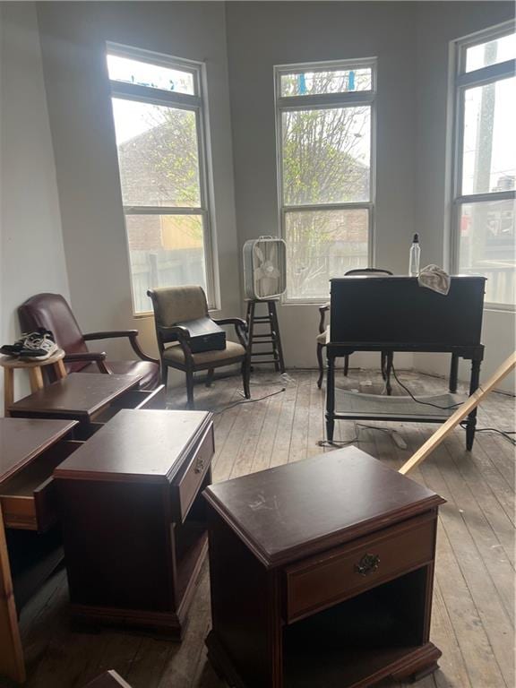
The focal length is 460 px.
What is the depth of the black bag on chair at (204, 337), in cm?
348.8
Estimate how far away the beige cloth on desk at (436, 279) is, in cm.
250.4
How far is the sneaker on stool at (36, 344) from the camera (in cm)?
234.7
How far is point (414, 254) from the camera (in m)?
2.98
